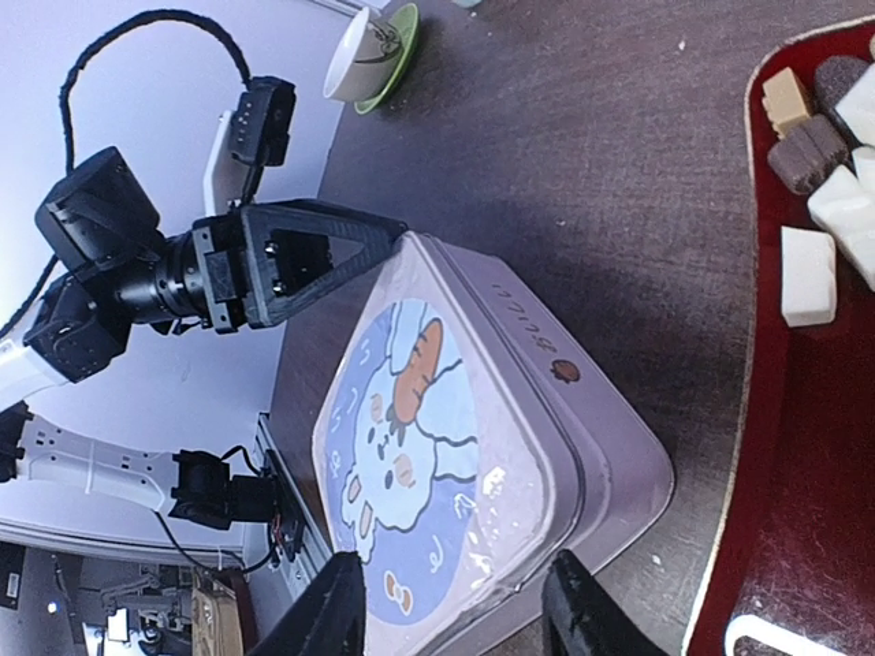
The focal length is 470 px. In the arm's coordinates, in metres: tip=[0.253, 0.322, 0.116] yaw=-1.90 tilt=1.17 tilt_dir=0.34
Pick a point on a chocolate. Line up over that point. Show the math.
Chocolate: at (803, 160)
Where the gripper would land: (685, 526)
Error right in the image: about 0.082 m
Error up in the image: about 0.103 m
Image right, in the arm's axes = (cos(yaw), sin(yaw)) = (cos(-1.90), sin(-1.90)) = (-0.323, -0.946)
Image up, in the arm's axes = (-sin(yaw), cos(yaw)) = (0.946, -0.323)
Move = error right * image right + error up * image up = 0.082 * (-0.323, -0.946) + 0.103 * (0.946, -0.323) = (0.071, -0.111) m
Goal = tip + move = (0.253, 0.322) + (0.071, -0.111) = (0.324, 0.211) m
Length of the move = sqrt(0.071^2 + (-0.111)^2) = 0.132 m
Already lined up (within 0.02 m)? 0.132 >= 0.02, so no
